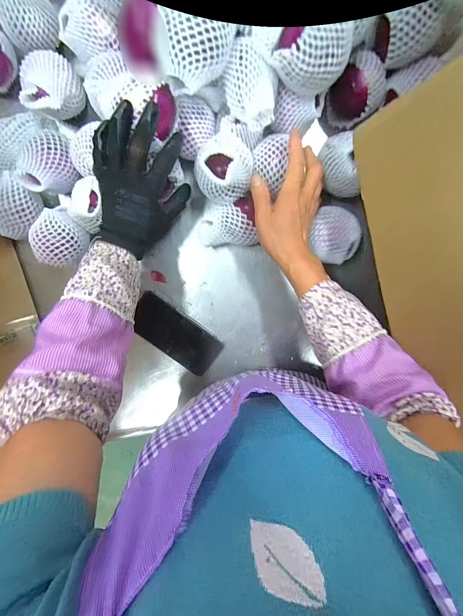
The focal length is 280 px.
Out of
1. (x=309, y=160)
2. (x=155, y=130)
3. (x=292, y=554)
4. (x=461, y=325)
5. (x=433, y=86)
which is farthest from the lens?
(x=309, y=160)

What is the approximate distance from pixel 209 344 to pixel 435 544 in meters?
0.40

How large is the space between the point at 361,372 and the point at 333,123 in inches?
14.97

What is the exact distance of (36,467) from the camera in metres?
0.23

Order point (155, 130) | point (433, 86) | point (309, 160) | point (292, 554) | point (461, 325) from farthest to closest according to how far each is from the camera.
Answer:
point (309, 160)
point (155, 130)
point (461, 325)
point (433, 86)
point (292, 554)

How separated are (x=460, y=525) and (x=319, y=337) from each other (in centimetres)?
20.8

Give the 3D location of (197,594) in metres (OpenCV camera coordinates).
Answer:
(-0.017, 0.143, 0.142)

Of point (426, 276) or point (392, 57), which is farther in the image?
point (392, 57)

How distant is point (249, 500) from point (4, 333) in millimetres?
434

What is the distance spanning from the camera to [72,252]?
16.97 inches

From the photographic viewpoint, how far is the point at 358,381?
315mm

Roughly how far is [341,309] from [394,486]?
193 millimetres

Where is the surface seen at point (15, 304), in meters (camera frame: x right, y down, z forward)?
(-0.354, -0.006, 0.465)

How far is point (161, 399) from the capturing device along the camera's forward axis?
52.9 cm

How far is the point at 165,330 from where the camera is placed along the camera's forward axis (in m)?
0.51

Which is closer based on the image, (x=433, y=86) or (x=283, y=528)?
(x=283, y=528)

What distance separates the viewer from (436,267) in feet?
0.96

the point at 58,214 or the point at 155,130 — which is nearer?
the point at 155,130

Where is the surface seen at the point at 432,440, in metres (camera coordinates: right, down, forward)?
(0.190, 0.125, 0.268)

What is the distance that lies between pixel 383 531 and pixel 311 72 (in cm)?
42.4

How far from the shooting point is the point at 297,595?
0.13 m

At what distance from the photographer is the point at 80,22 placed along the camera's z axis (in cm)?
36.3

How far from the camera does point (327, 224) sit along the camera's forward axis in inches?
16.12
